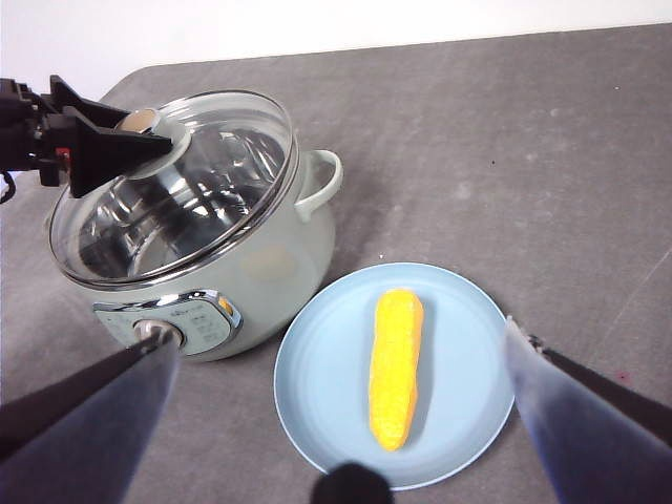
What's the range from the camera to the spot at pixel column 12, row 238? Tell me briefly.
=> 69.7 centimeters, roughly.
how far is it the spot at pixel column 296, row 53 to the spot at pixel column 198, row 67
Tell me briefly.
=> Around 21.1 centimeters.
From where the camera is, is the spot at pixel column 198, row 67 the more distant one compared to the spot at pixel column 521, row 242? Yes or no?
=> Yes
